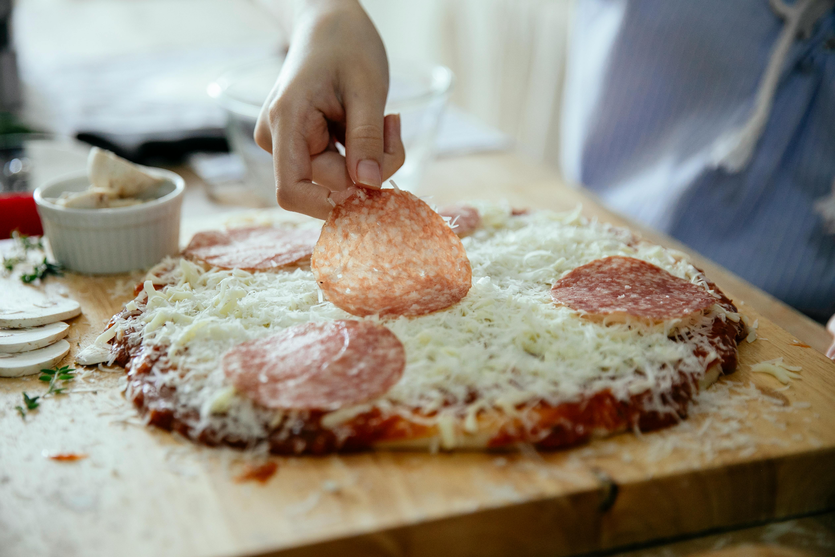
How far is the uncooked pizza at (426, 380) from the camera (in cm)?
61.6
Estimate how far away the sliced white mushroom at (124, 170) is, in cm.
72.7
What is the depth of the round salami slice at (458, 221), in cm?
75.4
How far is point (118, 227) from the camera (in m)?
0.72
